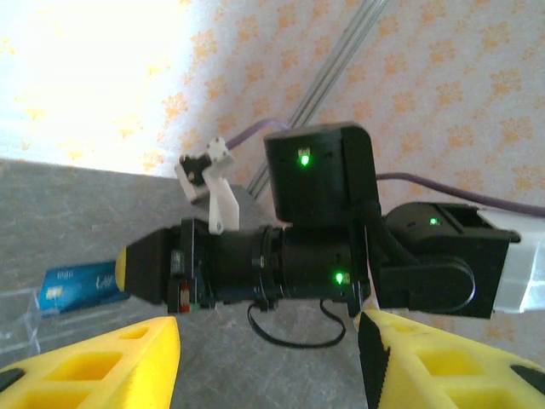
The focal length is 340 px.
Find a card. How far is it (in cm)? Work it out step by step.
Pixel: (77, 286)
Opposite edges: (75, 265), (84, 308)
Apparent span = √((84 − 75)² + (308 − 265)²) = 44 px
Actual span ≈ 3.9 cm
Distance = focal length × actual span ÷ apparent span = 340 × 3.9 ÷ 44 = 30.1 cm
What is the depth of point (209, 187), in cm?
26.7
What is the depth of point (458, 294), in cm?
19.4
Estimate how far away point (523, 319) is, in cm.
59.6
